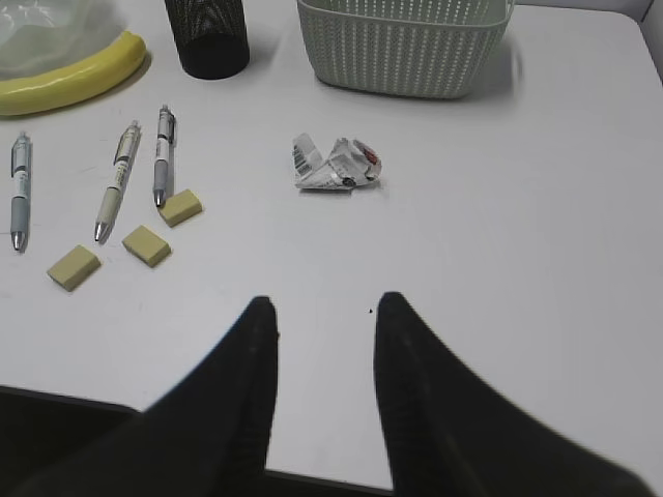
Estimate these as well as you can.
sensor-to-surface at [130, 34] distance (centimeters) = 54.0
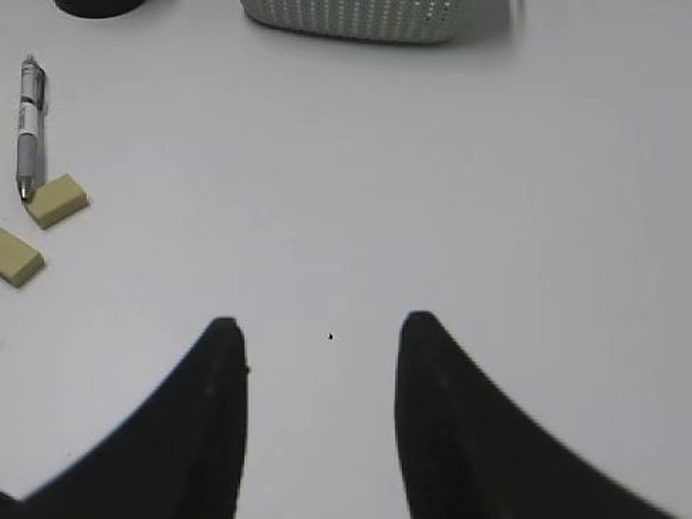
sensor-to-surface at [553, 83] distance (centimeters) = 49.7
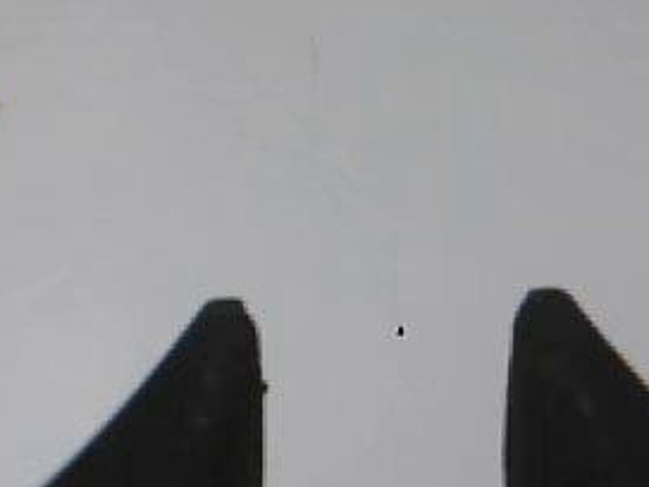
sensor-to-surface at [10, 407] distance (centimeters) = 35.9
